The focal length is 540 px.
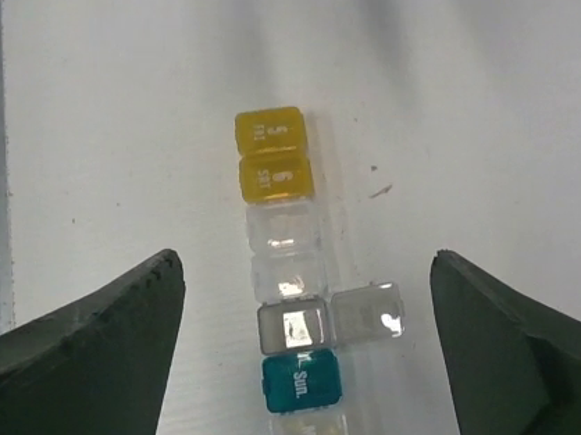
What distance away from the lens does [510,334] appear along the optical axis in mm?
92

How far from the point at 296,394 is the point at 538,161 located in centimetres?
20.5

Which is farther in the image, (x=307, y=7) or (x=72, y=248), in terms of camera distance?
(x=307, y=7)

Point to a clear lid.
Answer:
[367,313]

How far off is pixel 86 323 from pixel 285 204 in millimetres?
222

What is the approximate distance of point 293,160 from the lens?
319 mm

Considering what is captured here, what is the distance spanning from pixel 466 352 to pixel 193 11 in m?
0.333

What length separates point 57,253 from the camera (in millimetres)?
338

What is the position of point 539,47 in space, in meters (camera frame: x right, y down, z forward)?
(0.170, -0.115, 0.355)

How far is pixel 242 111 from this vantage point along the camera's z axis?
35.6cm

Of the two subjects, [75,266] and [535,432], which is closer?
[535,432]

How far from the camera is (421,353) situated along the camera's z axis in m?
0.307

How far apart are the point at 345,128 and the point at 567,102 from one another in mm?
147

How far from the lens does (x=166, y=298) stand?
0.446 feet

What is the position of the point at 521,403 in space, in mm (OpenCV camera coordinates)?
(38, 31, 88)

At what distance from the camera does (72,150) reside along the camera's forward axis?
0.356 metres

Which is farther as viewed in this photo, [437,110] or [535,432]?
[437,110]

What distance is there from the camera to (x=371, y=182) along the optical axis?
33.7cm
